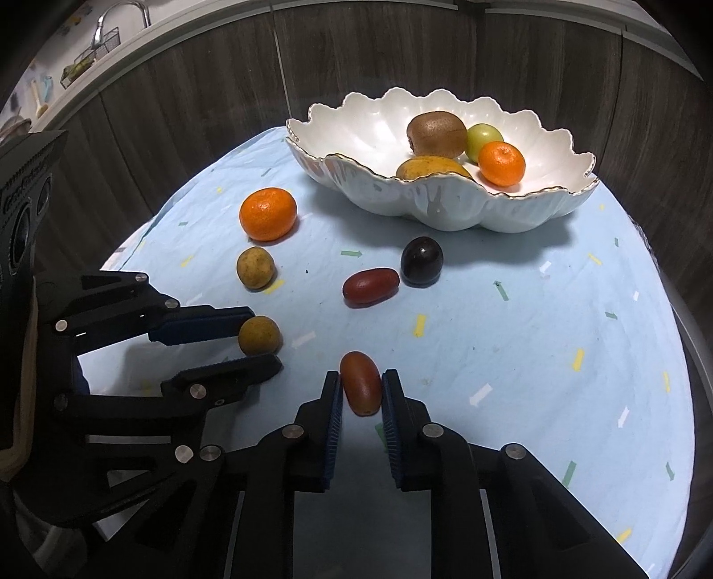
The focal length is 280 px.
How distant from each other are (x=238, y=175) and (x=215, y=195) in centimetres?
4.3

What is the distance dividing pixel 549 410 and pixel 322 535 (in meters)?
0.122

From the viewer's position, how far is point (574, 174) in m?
0.166

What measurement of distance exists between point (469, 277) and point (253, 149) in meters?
0.357

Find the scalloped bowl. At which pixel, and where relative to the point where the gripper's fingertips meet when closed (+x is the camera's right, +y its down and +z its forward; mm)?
[450, 209], offset (48, -91, 11)

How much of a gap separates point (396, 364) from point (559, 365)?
9.3 cm

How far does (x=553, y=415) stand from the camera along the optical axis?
10.6 centimetres

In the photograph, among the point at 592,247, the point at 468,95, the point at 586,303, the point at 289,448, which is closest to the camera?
the point at 289,448

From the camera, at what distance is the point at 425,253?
0.154m

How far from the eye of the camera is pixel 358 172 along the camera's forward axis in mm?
139

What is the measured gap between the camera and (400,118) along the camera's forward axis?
11.41 inches

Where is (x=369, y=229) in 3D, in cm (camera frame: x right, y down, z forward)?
(0.6, -5.9, 20.2)

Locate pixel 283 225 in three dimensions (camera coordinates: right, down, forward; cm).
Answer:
(-5.8, -6.2, 19.3)

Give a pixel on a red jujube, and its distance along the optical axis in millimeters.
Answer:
[361,382], 116 millimeters

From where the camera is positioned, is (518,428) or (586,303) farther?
(586,303)

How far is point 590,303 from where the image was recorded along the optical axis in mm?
142

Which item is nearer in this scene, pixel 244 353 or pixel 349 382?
pixel 349 382

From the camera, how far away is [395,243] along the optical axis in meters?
0.191

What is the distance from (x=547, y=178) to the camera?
0.203m
